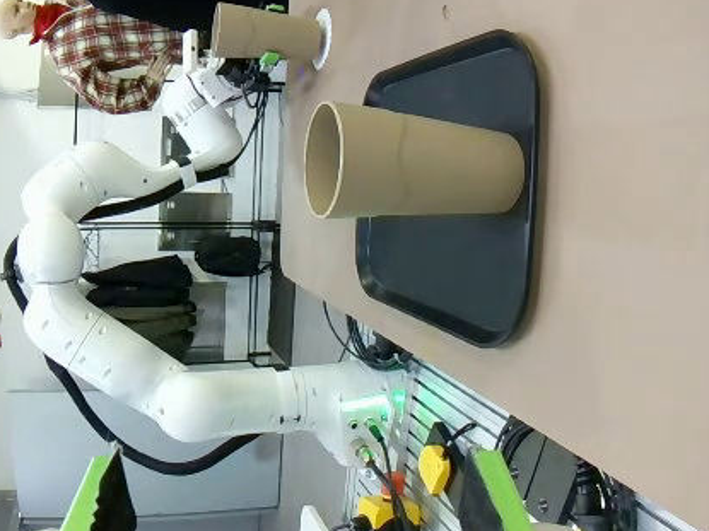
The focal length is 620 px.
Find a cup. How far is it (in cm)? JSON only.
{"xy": [373, 159], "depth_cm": 40.6}
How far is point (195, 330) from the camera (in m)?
4.350
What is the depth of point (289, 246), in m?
1.118
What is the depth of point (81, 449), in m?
4.056
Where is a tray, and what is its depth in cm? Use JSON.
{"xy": [453, 270], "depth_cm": 56.4}
